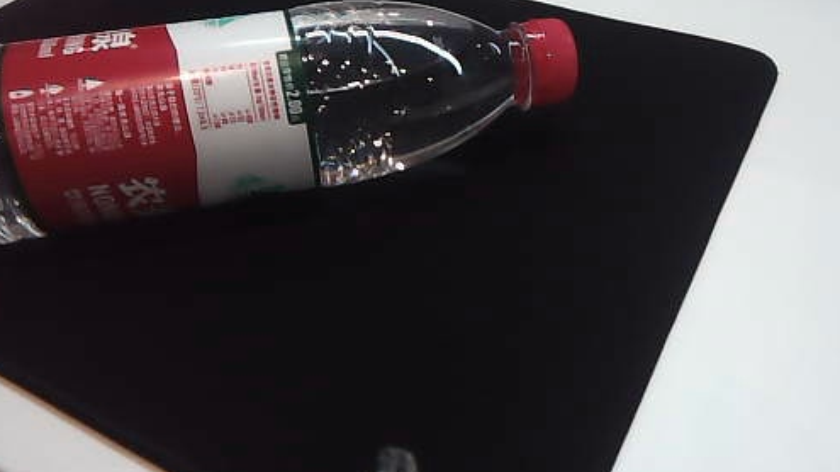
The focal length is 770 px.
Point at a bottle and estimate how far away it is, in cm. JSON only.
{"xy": [28, 140], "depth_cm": 23.6}
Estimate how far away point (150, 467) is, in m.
0.210
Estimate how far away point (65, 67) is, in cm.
24.1
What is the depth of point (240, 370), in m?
0.228
